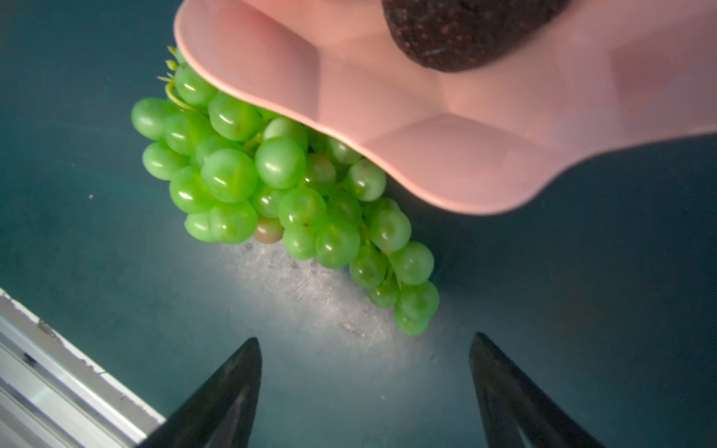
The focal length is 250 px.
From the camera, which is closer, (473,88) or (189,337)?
(473,88)

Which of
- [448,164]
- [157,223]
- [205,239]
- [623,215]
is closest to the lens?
[448,164]

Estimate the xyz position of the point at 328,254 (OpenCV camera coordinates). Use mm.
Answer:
(-12, 16, 100)

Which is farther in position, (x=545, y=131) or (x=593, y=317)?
(x=593, y=317)

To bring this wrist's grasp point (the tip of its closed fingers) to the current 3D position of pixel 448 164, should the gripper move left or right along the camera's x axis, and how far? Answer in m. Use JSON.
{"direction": "right", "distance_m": 0.031}

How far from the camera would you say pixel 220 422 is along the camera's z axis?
0.233ft

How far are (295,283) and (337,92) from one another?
0.105 metres

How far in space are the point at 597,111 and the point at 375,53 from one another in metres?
0.091

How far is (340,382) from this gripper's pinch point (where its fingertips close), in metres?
0.076

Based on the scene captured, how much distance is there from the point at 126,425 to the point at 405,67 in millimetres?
274

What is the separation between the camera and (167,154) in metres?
0.111

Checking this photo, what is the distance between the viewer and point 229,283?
158 millimetres

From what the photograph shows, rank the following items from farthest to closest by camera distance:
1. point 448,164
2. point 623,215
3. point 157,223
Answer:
1. point 157,223
2. point 623,215
3. point 448,164

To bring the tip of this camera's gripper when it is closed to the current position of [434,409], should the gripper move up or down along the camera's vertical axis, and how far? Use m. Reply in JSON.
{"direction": "down", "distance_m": 0.059}

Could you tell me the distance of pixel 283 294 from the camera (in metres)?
0.154

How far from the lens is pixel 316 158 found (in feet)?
0.350

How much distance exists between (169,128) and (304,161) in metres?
0.062

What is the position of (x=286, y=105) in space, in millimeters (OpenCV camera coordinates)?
(-24, -33, 83)

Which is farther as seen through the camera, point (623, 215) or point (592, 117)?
point (623, 215)

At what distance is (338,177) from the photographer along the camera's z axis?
0.375 ft

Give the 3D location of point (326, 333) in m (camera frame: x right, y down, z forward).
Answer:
(-0.019, 0.069, 0.153)

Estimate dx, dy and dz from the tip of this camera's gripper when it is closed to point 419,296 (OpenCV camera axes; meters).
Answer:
(0.030, -0.014, 0.023)

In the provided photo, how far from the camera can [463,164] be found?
8.3cm

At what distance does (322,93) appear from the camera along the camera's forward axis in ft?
0.317

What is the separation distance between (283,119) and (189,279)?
0.405ft

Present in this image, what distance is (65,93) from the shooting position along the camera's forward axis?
0.535ft
